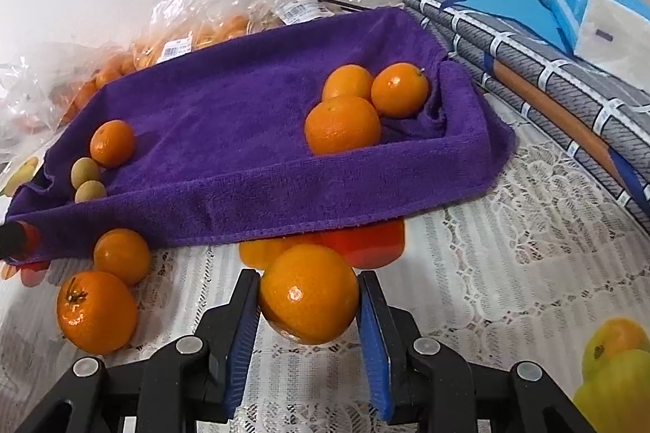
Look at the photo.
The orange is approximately 1.3 inches in width.
